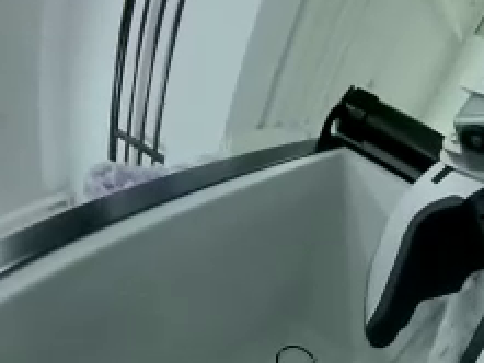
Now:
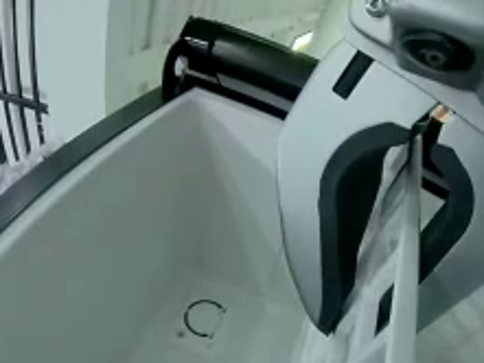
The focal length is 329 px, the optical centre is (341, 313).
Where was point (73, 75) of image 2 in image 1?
[193, 137]
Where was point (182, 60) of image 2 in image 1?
[338, 122]
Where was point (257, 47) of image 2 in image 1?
[401, 123]
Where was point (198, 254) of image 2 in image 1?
[302, 302]
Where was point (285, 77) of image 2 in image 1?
[423, 150]
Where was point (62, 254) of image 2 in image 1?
[214, 245]
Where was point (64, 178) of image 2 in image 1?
[238, 178]
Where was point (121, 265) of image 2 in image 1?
[247, 282]
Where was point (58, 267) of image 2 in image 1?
[206, 255]
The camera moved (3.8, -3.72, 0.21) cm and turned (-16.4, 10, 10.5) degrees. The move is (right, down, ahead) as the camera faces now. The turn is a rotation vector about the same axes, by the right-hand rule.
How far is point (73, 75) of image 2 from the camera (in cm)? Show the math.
In image 1: (193, 137)
Lens distortion: too large to triangulate
Depth by eye ~ 136.5 cm
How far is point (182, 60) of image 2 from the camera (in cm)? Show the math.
In image 1: (338, 122)
Lens distortion: too large to triangulate
Depth by eye ~ 20.0 cm
